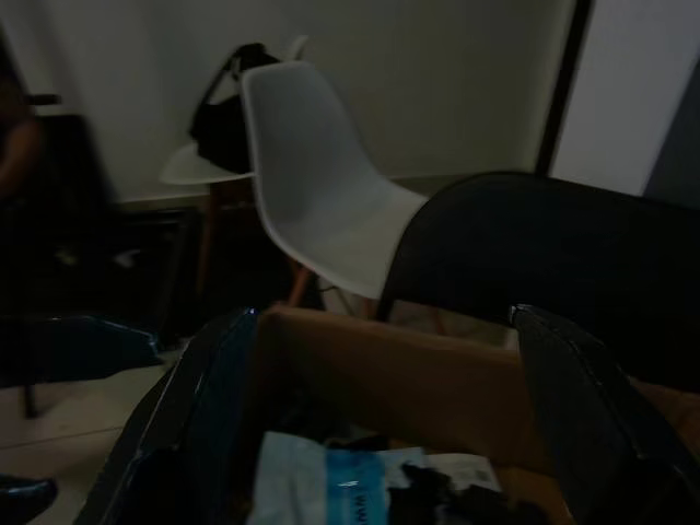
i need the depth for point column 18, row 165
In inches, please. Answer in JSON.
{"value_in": 39.2}

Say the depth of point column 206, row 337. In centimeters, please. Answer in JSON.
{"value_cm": 8.8}

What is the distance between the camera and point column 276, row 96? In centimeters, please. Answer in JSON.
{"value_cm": 97.9}

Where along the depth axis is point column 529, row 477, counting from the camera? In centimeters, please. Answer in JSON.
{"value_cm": 47.2}

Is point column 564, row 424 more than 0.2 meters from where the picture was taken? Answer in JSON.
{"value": false}

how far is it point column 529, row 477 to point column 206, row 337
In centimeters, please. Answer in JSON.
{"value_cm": 49.5}

